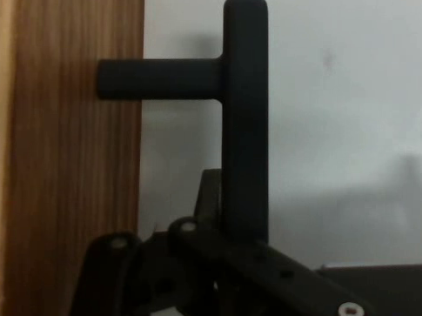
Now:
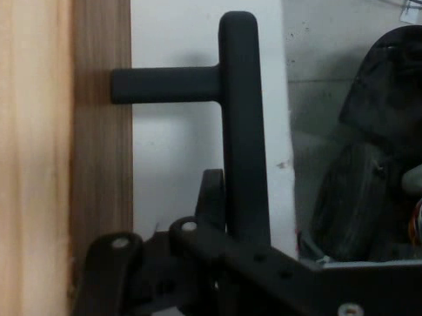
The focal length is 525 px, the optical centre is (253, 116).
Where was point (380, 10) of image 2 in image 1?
out of view
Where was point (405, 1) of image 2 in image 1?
out of view
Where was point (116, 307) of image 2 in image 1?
on the gripper
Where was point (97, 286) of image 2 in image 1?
on the gripper
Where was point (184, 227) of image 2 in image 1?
on the gripper
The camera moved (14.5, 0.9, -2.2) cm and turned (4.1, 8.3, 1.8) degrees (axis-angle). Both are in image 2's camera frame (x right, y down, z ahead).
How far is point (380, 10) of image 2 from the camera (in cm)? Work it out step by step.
Same point in image 1: out of view, so can't triangulate
Estimated depth ≈ 104.6 cm
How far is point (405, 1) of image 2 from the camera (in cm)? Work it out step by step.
Same point in image 1: out of view, so can't triangulate
Estimated depth ≈ 104.4 cm
